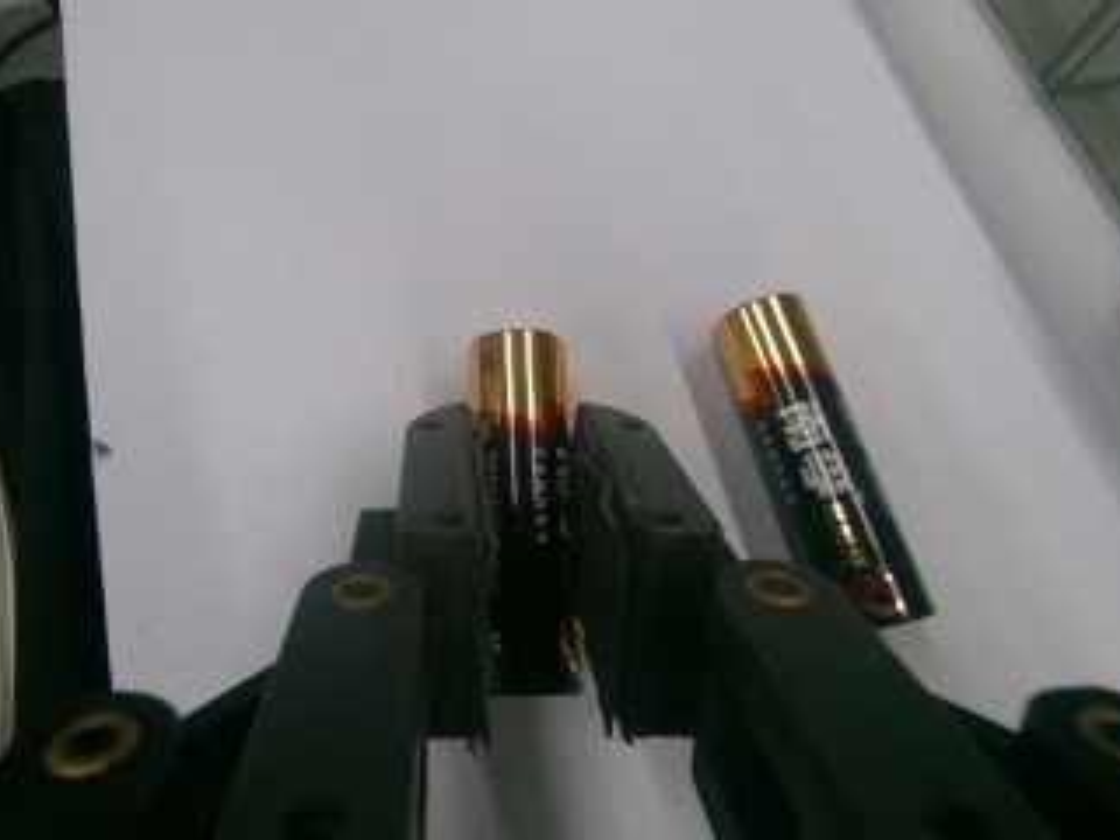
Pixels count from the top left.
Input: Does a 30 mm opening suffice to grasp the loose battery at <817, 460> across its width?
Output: Yes.
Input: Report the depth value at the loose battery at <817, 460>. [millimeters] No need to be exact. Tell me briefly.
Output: Roughly 104 mm from the viewpoint.
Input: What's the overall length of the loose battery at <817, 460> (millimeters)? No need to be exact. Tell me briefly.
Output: around 48 mm
